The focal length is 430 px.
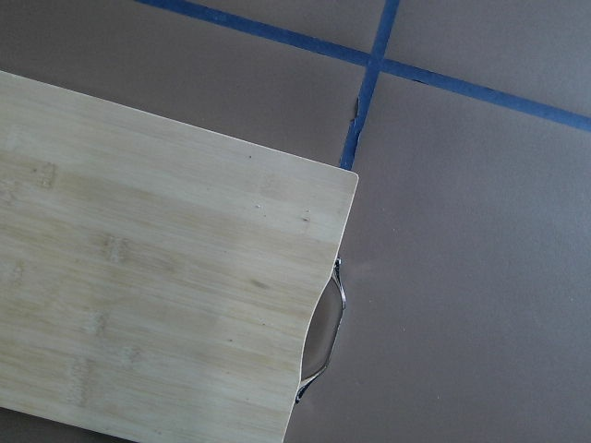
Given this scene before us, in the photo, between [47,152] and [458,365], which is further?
[458,365]

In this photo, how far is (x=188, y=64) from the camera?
324 millimetres

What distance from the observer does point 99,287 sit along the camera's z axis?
31.8 cm

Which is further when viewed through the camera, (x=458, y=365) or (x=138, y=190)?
(x=458, y=365)

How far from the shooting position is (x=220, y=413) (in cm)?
32.6

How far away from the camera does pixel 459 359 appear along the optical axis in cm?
34.1

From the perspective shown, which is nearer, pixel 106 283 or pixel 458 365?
pixel 106 283

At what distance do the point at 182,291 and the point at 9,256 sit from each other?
13.0cm

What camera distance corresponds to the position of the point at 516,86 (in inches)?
13.03

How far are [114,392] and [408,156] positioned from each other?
28.8 centimetres

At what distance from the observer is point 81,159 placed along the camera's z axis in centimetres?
31.4

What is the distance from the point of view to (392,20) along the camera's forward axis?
32.6cm

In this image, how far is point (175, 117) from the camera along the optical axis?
325 mm

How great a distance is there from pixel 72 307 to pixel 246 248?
0.448 ft

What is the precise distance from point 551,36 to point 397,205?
17.7 centimetres

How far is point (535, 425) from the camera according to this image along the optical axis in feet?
1.14

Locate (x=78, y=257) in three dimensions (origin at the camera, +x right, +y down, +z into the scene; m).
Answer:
(-0.162, 0.027, 0.316)

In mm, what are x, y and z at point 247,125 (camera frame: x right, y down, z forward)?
(-38, -72, 327)

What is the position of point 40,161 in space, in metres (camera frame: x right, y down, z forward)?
(-0.188, -0.043, 0.313)

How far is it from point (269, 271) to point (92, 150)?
15.8cm

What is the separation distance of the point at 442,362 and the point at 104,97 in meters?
0.33
